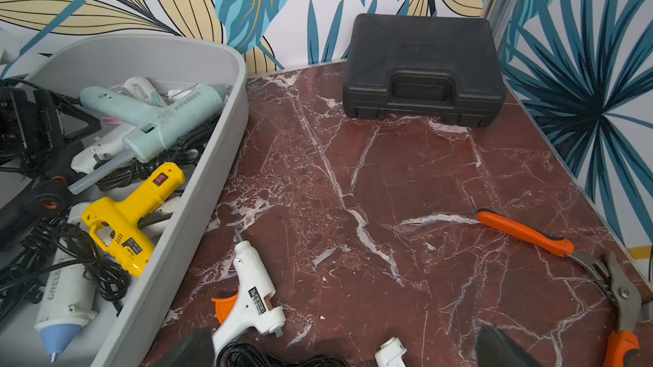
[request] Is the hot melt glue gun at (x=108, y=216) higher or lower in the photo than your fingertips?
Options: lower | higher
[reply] higher
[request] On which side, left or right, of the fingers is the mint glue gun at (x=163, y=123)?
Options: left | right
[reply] left
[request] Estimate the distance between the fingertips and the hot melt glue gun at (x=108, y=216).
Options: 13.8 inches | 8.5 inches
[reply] 13.8 inches
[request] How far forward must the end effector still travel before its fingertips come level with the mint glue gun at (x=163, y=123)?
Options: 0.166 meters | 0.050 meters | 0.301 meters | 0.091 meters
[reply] 0.301 meters
